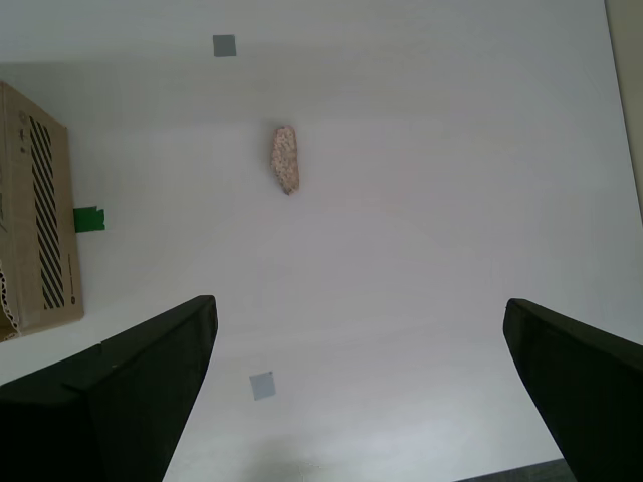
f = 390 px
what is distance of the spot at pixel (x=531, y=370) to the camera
It's 94 millimetres away.
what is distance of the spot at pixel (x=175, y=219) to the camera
It's 411 millimetres away.
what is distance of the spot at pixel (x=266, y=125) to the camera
It's 434 millimetres away.
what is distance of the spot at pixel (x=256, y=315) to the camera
It's 417 millimetres away.
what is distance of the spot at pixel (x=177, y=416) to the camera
It's 85 millimetres away.
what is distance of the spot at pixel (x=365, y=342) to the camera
It's 432 millimetres away.
